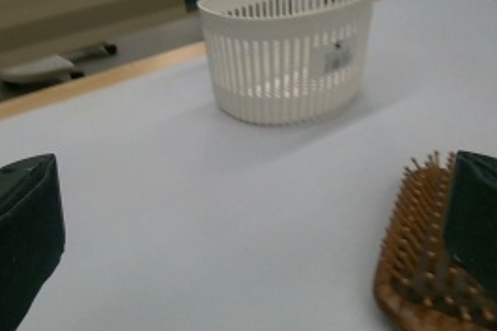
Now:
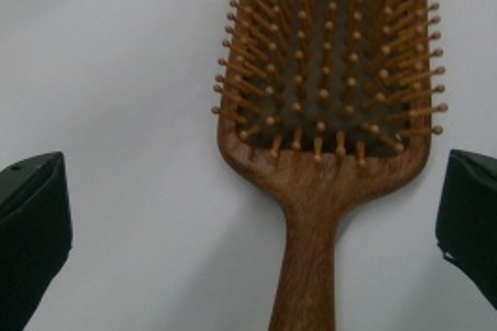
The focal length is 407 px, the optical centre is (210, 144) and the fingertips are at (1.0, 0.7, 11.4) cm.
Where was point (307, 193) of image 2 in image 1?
out of view
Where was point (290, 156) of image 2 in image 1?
[437, 315]
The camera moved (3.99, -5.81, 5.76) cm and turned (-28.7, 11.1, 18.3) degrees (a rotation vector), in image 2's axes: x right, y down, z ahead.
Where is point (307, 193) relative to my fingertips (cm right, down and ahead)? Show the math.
Match in image 1: out of view, so can't triangulate
Estimated depth ≈ 15.1 cm
Right of the camera = (x - centre x) × depth / focal length = (307 - 210) × 15.1 / 407 = 3.6 cm
Down from the camera = (y - centre y) × depth / focal length = (193 - 144) × 15.1 / 407 = 1.8 cm
Offset = (right, down, depth) - fingertips = (3.6, 1.8, 15.1) - (1.0, 0.7, 11.4) = (2.6, 1.1, 3.7) cm
If I closed now, would that point be between the fingertips? no
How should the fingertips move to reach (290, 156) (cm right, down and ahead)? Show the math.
Match in image 1: (437, 315)
Lens distortion: small
Corrected for the turn = (437, 315) rotated by (28.7, -11.1, -18.3) degrees = (342, 42)
Parallax in y = 42 - 156 = -114 px
Pixels from centre = 42 - 144 = -102 px
Depth = (focal length × move down - pixels from centre × move ahead) / parallax = (407 × (-5.81) - (-102) × 5.76) / (-114) = (-2364.67 - (-587.52)) / (-114) = -1777.15 / (-114) = 15.6 cm
Right of the camera = (x - centre x) × depth / focal length = (290 - 210) × 15.6 / 407 = 3.1 cm
Down from the camera = (y - centre y) × depth / focal length = (156 - 144) × 15.6 / 407 = 0.5 cm
Offset = (right, down, depth) - fingertips = (3.1, 0.5, 15.6) - (1.0, 0.7, 11.4) = (2.1, -0.2, 4.2) cm
If I closed now, would that point be between the fingertips? no
